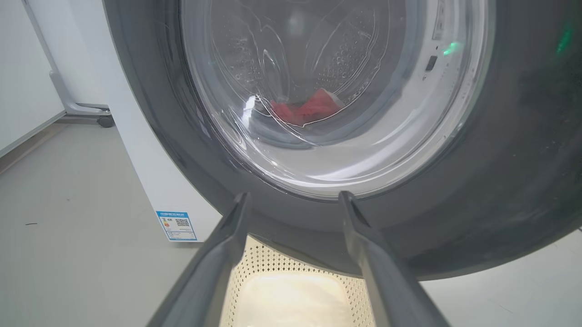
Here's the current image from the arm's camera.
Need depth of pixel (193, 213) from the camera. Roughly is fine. Approximately 45 cm.
